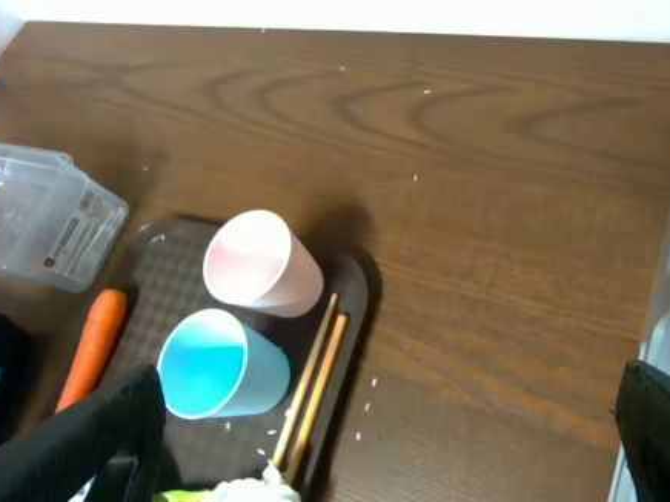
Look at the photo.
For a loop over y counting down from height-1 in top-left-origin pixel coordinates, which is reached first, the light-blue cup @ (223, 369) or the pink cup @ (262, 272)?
The light-blue cup
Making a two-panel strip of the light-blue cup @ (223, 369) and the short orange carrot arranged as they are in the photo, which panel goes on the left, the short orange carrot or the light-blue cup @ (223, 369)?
The short orange carrot
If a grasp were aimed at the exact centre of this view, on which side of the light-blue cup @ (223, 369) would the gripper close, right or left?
Right
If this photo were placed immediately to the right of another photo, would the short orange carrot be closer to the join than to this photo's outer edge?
Yes
